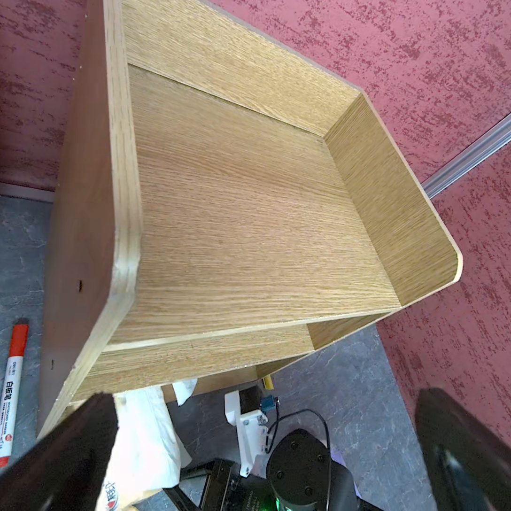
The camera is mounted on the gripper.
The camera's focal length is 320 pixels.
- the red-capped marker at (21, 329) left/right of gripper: Left.
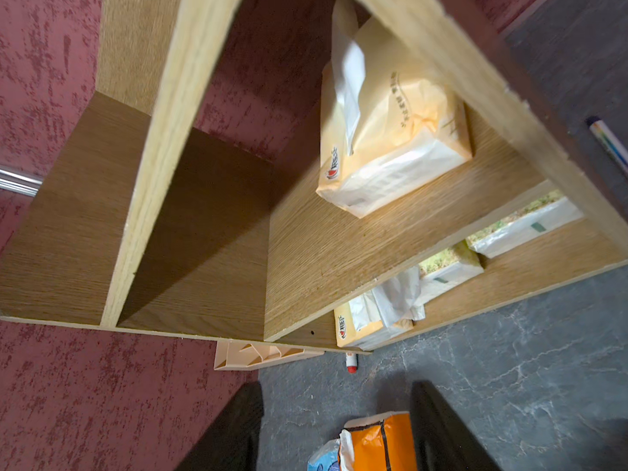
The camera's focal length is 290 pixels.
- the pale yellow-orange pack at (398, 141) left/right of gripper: Right.
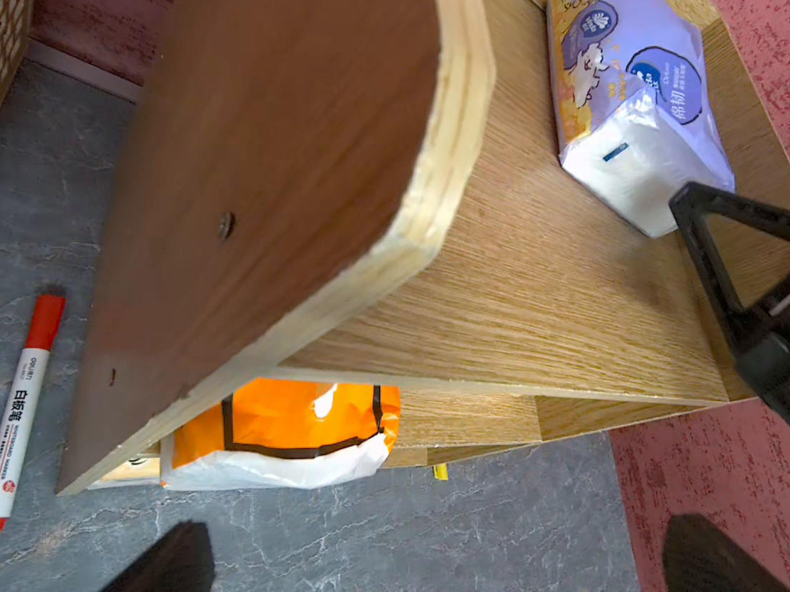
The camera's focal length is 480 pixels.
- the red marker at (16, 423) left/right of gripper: Left.
